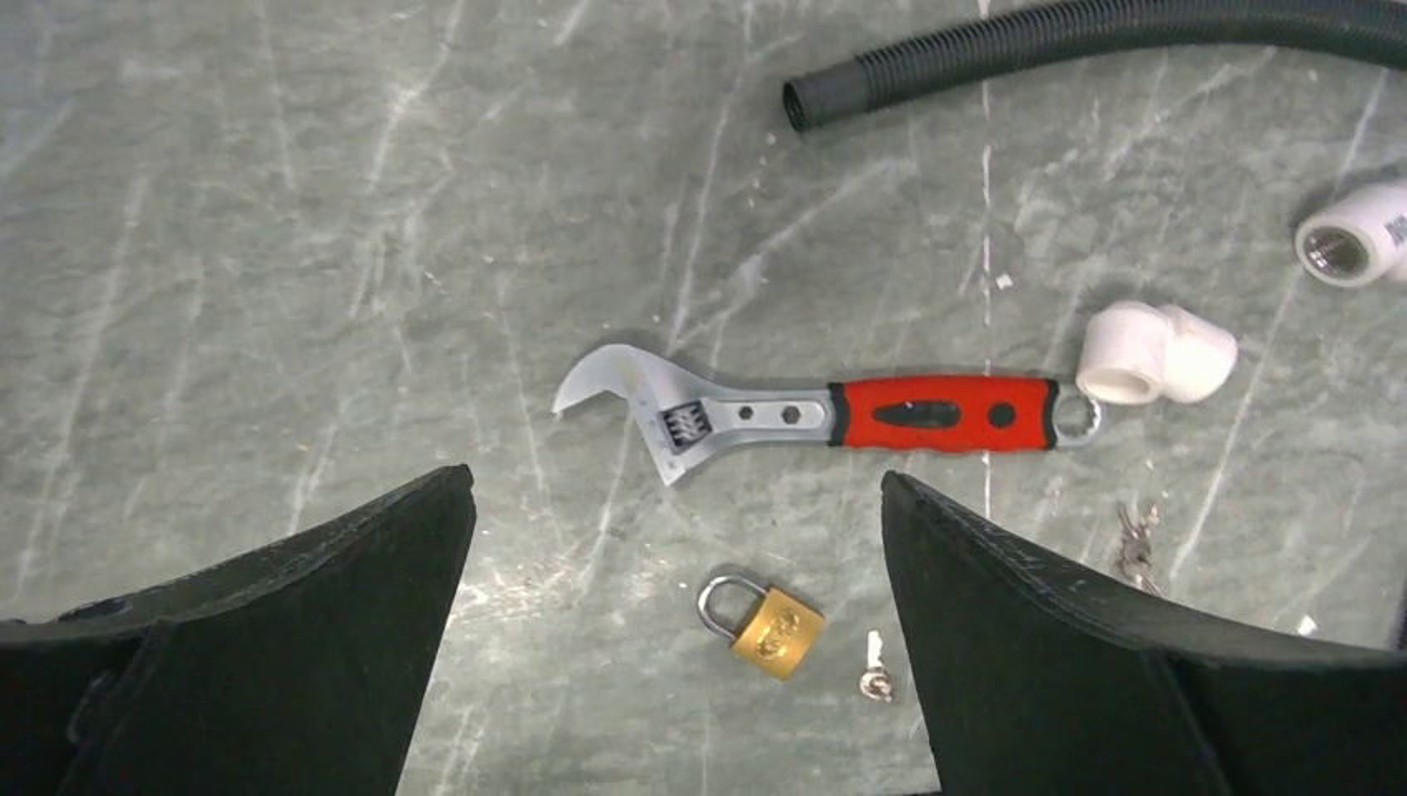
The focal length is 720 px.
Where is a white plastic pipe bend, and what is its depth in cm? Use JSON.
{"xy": [1160, 355], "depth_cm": 30.6}
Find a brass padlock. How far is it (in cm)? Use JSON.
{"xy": [774, 639], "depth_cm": 33.4}
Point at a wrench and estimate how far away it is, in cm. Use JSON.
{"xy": [906, 413], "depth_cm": 32.2}
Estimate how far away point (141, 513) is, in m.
0.317
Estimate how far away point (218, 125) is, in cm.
30.4
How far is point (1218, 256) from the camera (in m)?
0.343
